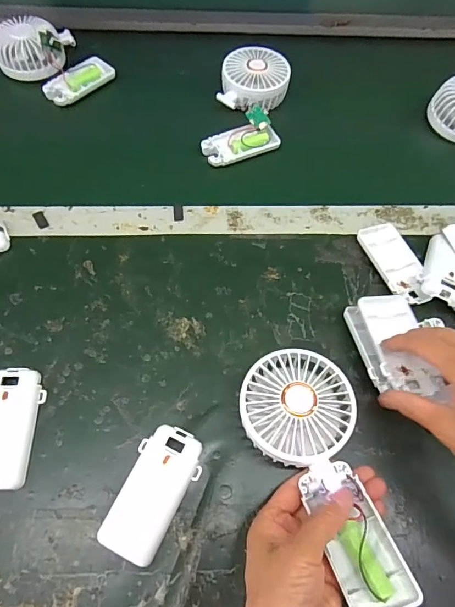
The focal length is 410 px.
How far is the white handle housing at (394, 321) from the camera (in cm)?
35.0
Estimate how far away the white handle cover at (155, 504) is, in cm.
31.0
